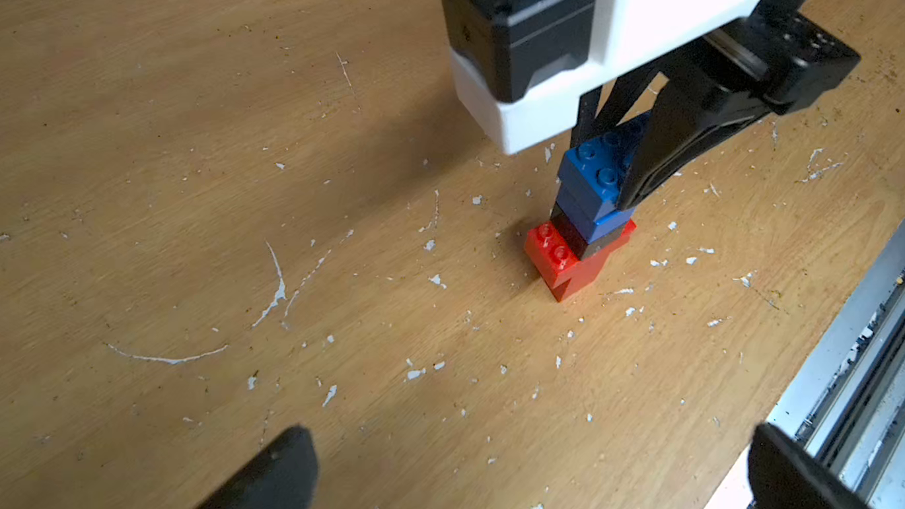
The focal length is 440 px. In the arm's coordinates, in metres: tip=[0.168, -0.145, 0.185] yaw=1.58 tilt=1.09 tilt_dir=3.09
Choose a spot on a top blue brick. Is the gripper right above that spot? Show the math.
Top blue brick: pixel (596, 168)
Spot straight below the gripper: (479, 495)
Gap right in the image ≈ 0.044 m
Gap up in the image ≈ 0.119 m
Image right, in the arm's axes = (cos(yaw), sin(yaw)) = (cos(1.58), sin(1.58)) = (-0.009, 1.000)
Image up, in the arm's axes = (-sin(yaw), cos(yaw)) = (-1.000, -0.009)
Move = gap right × image right + gap up × image up = 0.044 × (-0.009, 1.000) + 0.119 × (-1.000, -0.009) = (-0.119, 0.043) m
New position = tip + move = (0.168, -0.145) + (-0.119, 0.043) = (0.049, -0.102) m
Length of the move = √((-0.119)² + 0.043²) = 0.127 m
Lined up (within 0.02 m)? 0.127 ≥ 0.02, so no
